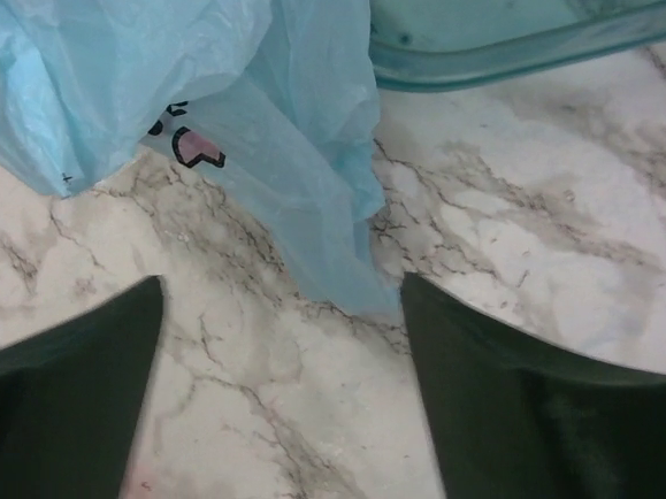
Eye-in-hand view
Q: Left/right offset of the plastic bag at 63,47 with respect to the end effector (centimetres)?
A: left: 6.5 centimetres
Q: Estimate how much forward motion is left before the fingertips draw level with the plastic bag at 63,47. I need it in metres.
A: 0.048 metres
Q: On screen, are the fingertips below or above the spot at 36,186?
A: below
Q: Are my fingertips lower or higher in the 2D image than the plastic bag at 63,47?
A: lower
